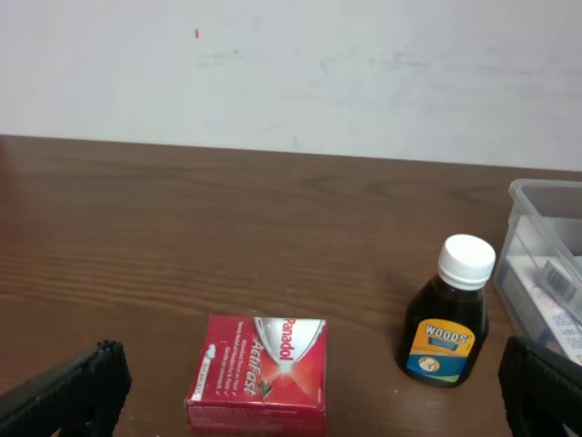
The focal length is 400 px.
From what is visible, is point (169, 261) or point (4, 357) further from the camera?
point (169, 261)

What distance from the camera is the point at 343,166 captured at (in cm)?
58.4

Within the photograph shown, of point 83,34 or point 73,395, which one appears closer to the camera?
point 73,395

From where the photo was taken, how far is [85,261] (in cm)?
39.4

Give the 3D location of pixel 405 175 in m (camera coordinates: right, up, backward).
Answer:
(0.166, 0.062, -0.564)

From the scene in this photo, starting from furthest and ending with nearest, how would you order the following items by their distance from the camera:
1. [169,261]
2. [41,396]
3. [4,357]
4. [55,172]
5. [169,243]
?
[55,172]
[169,243]
[169,261]
[4,357]
[41,396]

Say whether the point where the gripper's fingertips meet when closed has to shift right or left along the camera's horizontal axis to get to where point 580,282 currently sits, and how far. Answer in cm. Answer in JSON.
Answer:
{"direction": "right", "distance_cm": 18.9}

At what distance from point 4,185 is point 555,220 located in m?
0.641

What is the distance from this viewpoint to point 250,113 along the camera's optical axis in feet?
1.975

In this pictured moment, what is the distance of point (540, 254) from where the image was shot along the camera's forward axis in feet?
0.973

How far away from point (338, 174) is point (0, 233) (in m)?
0.412

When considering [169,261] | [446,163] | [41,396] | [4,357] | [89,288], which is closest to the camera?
[41,396]

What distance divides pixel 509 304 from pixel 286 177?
0.319 meters

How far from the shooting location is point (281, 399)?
23.6 cm

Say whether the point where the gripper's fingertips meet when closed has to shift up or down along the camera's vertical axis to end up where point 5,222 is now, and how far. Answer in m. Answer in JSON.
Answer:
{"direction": "up", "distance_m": 0.029}

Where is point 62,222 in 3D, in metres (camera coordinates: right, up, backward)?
(-0.257, -0.005, -0.450)

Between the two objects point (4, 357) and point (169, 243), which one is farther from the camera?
point (169, 243)

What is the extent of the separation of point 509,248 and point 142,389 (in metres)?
0.317

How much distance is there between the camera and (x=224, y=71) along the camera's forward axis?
1.878ft

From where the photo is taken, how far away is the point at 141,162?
589mm

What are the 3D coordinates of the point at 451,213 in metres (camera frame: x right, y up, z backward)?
(0.198, 0.007, -0.478)

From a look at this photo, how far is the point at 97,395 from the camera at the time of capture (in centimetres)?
8.4

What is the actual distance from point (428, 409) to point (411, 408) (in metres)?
0.012

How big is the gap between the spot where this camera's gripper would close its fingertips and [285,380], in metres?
0.165

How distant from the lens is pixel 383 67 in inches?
21.42

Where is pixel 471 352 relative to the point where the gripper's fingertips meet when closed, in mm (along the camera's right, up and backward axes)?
(116, -54, -158)

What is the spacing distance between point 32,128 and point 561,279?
0.757 m
